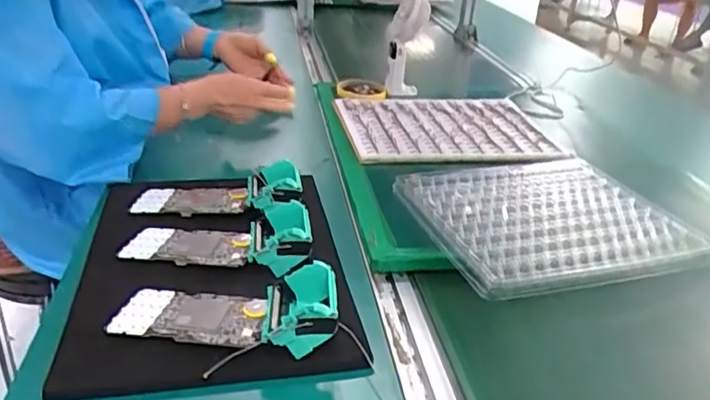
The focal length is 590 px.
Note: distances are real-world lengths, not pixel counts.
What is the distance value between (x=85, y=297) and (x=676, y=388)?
2.302 feet

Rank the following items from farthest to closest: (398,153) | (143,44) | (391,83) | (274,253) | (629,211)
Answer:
(391,83) → (143,44) → (398,153) → (629,211) → (274,253)

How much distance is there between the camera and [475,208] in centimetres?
69.3

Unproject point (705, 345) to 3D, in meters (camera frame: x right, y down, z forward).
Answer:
(0.438, 0.182, 0.732)

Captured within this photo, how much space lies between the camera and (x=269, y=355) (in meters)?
0.478

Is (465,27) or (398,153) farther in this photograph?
(465,27)

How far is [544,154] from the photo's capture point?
88.8 cm

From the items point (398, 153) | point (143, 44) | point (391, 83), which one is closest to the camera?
point (398, 153)

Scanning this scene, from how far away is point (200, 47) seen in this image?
1200 millimetres

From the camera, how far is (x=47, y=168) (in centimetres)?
79.3

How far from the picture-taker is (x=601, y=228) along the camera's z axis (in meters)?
0.659

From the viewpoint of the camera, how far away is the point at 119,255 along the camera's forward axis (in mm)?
601

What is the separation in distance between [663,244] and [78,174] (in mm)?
738

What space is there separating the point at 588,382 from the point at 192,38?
94.3 centimetres

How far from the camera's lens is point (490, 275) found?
585 mm

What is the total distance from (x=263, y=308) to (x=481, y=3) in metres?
1.659

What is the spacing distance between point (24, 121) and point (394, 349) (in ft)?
1.929

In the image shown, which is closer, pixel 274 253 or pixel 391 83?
pixel 274 253

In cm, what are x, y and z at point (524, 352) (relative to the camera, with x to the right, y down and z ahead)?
(19.1, 17.3, 66.3)

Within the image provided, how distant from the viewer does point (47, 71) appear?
73.4 centimetres

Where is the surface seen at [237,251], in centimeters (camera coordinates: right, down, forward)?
(-11.9, 5.2, 59.6)

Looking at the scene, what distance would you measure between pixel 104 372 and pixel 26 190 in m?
0.496
